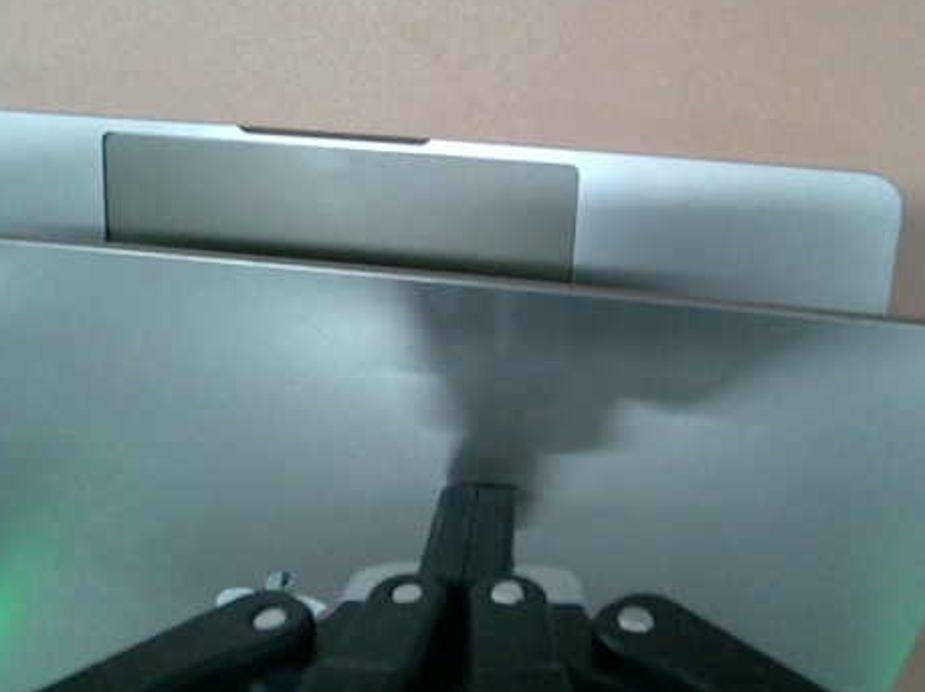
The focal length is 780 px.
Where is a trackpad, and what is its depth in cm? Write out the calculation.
Position in the image: (342, 202)
Opposite edges: (106, 187), (573, 223)
Apparent size = √((573 − 106)² + (223 − 187)²) = 468 px
Real size ≈ 13.4 cm
Depth = focal length × real size / apparent size = 780 × 13.4 / 468 = 22.3 cm
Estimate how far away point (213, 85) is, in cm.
22.2
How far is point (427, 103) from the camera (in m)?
0.218
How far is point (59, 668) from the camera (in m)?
0.191
